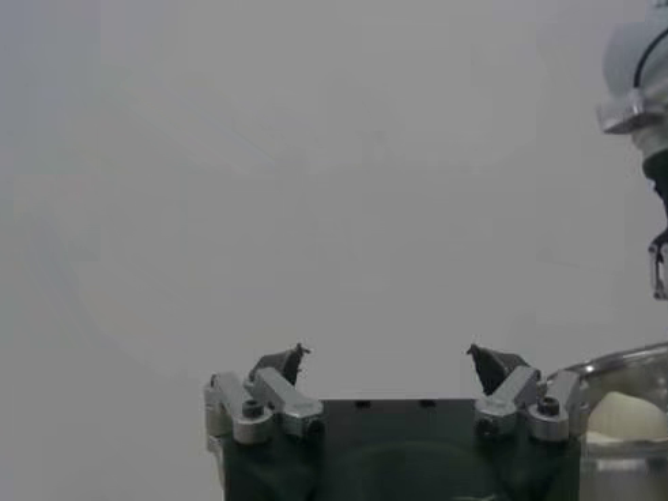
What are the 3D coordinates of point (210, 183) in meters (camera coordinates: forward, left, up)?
(0.729, 0.196, 0.107)

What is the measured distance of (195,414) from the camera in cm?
68.7

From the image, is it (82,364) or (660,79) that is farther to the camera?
(82,364)

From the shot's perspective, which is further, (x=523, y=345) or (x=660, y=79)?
(x=523, y=345)

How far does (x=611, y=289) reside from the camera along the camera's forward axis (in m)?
0.712

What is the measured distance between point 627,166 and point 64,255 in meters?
0.942

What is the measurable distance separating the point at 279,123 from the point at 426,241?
310mm

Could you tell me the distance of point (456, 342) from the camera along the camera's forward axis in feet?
2.298

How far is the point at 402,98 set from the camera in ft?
2.473

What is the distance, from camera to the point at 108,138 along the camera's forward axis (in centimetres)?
73.4

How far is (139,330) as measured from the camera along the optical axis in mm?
702

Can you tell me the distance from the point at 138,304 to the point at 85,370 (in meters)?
0.123

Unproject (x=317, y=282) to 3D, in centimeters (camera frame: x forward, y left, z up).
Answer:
(71.3, 2.5, -5.0)

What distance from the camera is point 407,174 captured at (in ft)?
2.421

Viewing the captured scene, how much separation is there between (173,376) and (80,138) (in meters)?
0.402

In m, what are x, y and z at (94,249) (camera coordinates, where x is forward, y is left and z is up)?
(0.713, 0.368, 0.001)

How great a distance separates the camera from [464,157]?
0.743m

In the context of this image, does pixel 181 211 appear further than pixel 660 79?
Yes

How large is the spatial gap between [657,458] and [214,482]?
1.995 ft

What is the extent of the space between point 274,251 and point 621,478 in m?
0.554

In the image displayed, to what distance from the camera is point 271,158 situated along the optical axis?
0.737m
